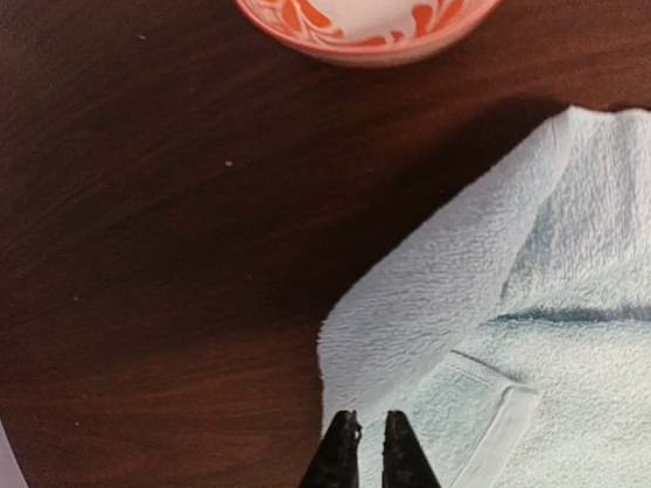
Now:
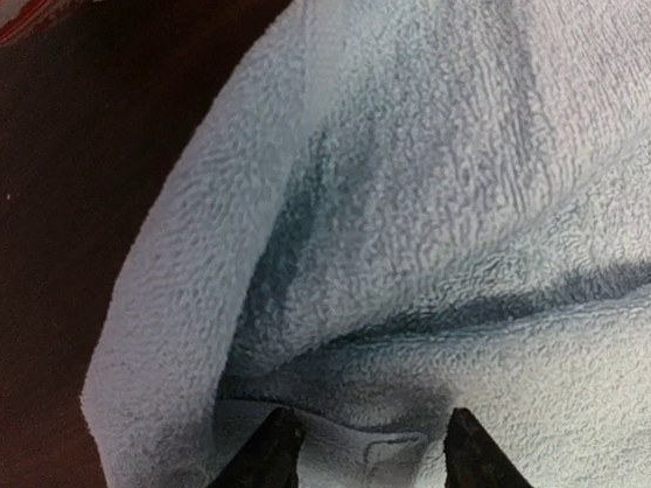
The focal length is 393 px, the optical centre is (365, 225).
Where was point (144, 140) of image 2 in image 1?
[392, 164]
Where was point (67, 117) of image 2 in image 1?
[319, 123]
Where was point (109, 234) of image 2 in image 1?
[343, 220]
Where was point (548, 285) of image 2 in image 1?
[615, 309]
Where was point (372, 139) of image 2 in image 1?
[550, 209]
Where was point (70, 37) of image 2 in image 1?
[329, 64]
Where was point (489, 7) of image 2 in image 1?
[616, 150]
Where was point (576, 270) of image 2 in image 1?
[628, 305]
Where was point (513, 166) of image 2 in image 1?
[619, 238]
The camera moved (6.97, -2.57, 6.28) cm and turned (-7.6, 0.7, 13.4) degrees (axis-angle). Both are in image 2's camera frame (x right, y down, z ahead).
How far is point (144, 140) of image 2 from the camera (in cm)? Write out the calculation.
Same point in image 1: (392, 164)
Lens distortion: too large to triangulate
Depth ≈ 10.7 cm
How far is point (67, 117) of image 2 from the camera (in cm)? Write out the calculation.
Same point in image 1: (319, 123)
Lens distortion: too large to triangulate
Depth ≈ 10.9 cm
